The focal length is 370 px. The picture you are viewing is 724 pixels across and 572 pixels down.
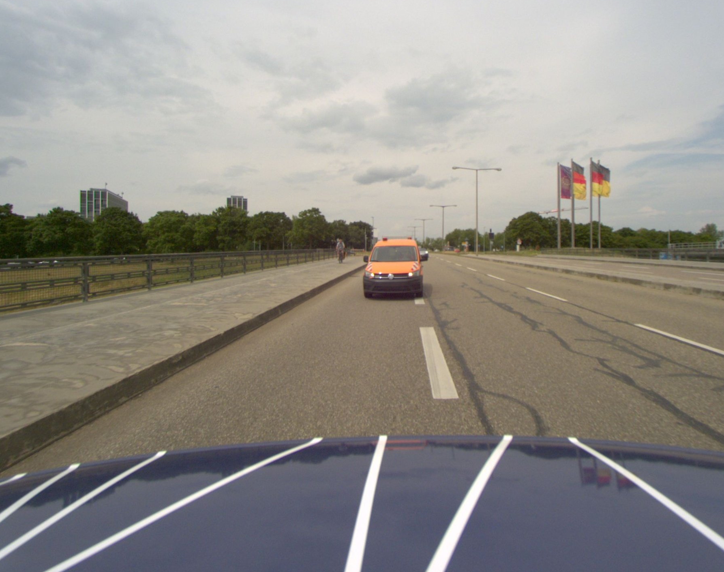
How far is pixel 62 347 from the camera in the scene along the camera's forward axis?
589 cm

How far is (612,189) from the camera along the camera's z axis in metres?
71.4

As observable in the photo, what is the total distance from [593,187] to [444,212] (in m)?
30.2

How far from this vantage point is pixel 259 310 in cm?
883

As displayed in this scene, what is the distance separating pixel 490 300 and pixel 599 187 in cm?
7690

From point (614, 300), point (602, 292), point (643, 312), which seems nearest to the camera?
point (643, 312)

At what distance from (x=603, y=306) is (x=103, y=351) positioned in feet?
35.1

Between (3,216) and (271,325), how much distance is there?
107 meters

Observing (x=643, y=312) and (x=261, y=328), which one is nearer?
(x=261, y=328)

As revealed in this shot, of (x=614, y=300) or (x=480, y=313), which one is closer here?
(x=480, y=313)

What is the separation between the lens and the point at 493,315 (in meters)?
8.70

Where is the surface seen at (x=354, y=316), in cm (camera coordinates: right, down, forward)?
(-15, 71, 901)

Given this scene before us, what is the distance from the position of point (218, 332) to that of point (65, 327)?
112 inches

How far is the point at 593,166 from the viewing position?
70.1 m

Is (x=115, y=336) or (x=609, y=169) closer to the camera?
(x=115, y=336)

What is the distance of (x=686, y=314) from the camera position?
798cm

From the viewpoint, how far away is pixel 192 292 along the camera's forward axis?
464 inches

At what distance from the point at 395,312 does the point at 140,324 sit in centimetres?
555

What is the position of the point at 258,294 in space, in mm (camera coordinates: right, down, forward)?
(-3116, 228, 11512)

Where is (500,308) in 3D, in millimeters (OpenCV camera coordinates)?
(3670, 581, 9570)

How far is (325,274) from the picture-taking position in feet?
62.6

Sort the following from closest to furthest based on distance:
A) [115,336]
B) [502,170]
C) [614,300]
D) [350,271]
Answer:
[115,336], [614,300], [350,271], [502,170]

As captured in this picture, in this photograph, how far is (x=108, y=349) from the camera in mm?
5762
